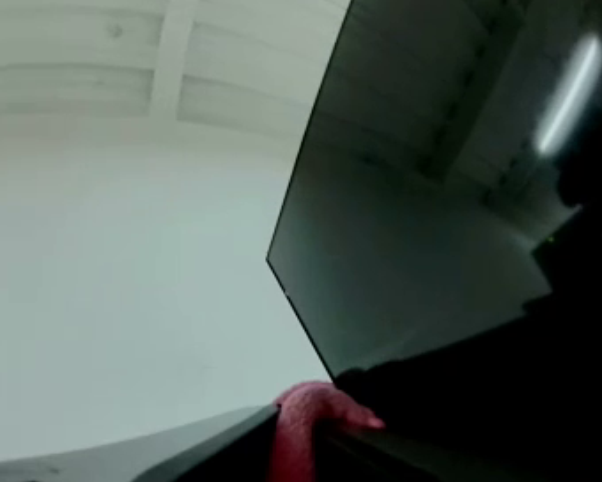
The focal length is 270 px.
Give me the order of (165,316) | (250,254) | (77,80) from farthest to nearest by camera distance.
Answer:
(77,80) → (250,254) → (165,316)

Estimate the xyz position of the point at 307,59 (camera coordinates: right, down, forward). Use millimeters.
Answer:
(33, -879, 1195)

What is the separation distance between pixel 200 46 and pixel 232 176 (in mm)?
792

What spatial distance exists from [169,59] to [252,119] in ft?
1.606

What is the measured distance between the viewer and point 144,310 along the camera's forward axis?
25.3cm

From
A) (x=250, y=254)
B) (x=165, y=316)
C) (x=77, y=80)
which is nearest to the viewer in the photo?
(x=165, y=316)

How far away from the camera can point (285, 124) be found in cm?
135.1

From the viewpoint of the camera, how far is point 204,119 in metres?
1.168

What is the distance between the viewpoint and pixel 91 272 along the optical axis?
26.8cm

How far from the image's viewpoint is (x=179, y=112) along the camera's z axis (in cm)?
110.4

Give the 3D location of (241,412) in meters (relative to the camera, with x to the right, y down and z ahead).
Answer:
(-0.051, 0.147, 0.199)

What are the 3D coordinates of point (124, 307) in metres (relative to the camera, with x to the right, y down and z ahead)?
(-0.188, 0.066, 0.247)

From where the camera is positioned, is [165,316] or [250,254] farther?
[250,254]

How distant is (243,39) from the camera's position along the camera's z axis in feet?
3.408

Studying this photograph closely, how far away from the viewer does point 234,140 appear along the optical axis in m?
0.931

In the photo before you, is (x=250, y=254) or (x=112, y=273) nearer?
(x=112, y=273)

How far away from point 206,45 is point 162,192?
0.916m

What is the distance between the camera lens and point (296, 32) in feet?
3.617

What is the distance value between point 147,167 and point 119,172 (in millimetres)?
69

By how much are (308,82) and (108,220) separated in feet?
4.031

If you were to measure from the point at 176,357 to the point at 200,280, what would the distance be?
0.113m

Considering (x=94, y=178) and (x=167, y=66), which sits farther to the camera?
(x=167, y=66)

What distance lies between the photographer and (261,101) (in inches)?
48.46
